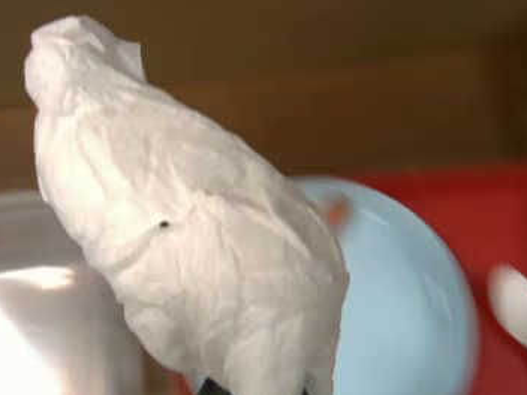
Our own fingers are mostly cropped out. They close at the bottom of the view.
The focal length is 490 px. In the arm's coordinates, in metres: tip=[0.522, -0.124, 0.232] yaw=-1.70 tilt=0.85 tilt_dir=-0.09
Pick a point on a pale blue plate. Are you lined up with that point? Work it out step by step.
Pale blue plate: pixel (409, 323)
Spot straight below the gripper: (253, 379)
Gap right in the picture ~ 0.095 m
Gap up in the picture ~ 0.049 m
Picture right, in the arm's axes = (cos(yaw), sin(yaw)) = (cos(-1.70), sin(-1.70)) = (-0.129, -0.992)
Picture up, in the arm's axes = (-sin(yaw), cos(yaw)) = (0.992, -0.129)
Move = gap right * picture right + gap up * picture up = 0.095 * (-0.129, -0.992) + 0.049 * (0.992, -0.129) = (0.036, -0.101) m
Goal = tip + move = (0.522, -0.124) + (0.036, -0.101) = (0.558, -0.225) m
Distance to move = sqrt(0.036**2 + (-0.101)**2) = 0.107 m
Lined up (within 0.02 m)? 0.107 >= 0.02, so no
